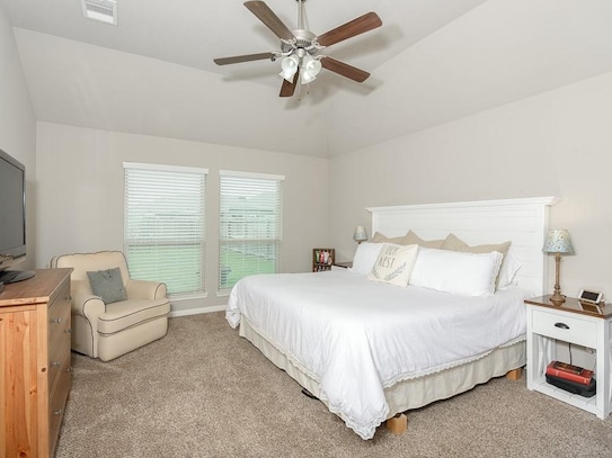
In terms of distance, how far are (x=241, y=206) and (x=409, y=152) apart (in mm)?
2552

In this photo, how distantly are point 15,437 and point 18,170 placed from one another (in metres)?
1.76

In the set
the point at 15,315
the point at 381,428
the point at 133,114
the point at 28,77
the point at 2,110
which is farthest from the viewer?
the point at 133,114

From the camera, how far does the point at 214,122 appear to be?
454 cm

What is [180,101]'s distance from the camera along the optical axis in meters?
4.14

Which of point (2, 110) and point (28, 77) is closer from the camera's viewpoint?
point (2, 110)

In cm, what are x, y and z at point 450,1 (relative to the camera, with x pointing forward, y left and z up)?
(267, -113, 178)

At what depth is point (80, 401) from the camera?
236cm

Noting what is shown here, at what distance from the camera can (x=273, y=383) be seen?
2696 millimetres

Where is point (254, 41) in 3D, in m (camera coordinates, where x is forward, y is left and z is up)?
(3.21, 0.50, 1.80)

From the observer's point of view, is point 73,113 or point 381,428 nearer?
point 381,428

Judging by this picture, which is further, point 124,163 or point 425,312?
point 124,163

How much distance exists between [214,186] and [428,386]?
3.79 metres

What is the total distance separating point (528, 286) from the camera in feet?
10.0

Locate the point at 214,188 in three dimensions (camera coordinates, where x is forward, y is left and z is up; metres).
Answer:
(4.88, 1.34, 0.59)

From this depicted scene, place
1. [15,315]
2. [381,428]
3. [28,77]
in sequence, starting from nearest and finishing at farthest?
[15,315] < [381,428] < [28,77]

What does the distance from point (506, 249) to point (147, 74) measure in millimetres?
4140

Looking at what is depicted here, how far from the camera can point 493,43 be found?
2.89m

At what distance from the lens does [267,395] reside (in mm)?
2504

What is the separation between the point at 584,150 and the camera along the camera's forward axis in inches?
109

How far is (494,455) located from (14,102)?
4.58m

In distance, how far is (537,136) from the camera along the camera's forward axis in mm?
3069

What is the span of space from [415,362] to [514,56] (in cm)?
266
